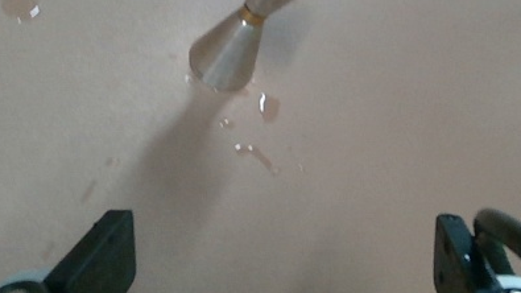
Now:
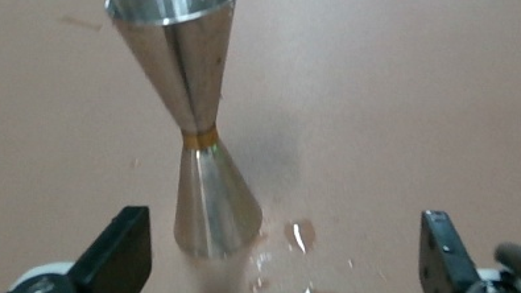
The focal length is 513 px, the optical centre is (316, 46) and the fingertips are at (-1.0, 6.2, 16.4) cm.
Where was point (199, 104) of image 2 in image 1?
[268, 4]
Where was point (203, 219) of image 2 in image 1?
[215, 59]
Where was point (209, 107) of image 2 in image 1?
[271, 8]
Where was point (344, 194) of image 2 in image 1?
[310, 99]
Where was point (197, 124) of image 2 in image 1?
[257, 10]
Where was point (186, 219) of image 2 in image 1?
[204, 50]
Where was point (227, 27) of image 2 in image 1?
out of view
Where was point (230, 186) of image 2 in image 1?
[247, 54]
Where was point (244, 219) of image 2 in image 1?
[241, 76]
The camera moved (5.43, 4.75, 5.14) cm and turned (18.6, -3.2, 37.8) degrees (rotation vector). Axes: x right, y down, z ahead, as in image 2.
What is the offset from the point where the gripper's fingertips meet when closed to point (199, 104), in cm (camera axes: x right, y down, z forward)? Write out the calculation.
In image 1: (268, 4)
Lens distortion: small
With the camera's turn undone = (268, 4) rotated by (-18.6, 3.2, -37.8) degrees = (332, 191)
Parallax in x = 332 − 199 = 133 px
Pixels from centre = 332 − 316 = 16 px
Depth = (focal length × move right − pixels from centre × move ahead) / parallax = (513 × 5.43 − 16 × 5.14) / 133 = (2785.59 − 82.24) / 133 = 2703.35 / 133 = 20.3 cm
Right of the camera = (x − centre x) × depth / focal length = (199 − 316) × 20.3 / 513 = -4.6 cm
Down from the camera = (y − centre y) × depth / focal length = (104 − 46) × 20.3 / 513 = 2.3 cm
Offset = (right, down, depth) − fingertips = (-4.6, 2.3, 20.3) − (-1.0, 6.2, 16.4) = (-3.6, -3.9, 3.9) cm
Would closing now pinch that exact spot? no
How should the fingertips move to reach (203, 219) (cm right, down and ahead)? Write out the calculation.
In image 1: (215, 59)
Lens distortion: small
With the camera's turn undone = (215, 59) rotated by (-18.6, 3.2, -37.8) degrees = (323, 276)
Parallax in x = 323 − 203 = 120 px
Pixels from centre = 323 − 316 = 7 px
Depth = (focal length × move right − pixels from centre × move ahead) / parallax = (513 × 5.43 − 7 × 5.14) / 120 = (2785.59 − 35.98) / 120 = 2749.61 / 120 = 22.9 cm
Right of the camera = (x − centre x) × depth / focal length = (203 − 316) × 22.9 / 513 = -5.0 cm
Down from the camera = (y − centre y) × depth / focal length = (219 − 46) × 22.9 / 513 = 7.7 cm
Offset = (right, down, depth) − fingertips = (-5.0, 7.7, 22.9) − (-1.0, 6.2, 16.4) = (-4.0, 1.5, 6.5) cm
Would closing now pinch that exact spot? no
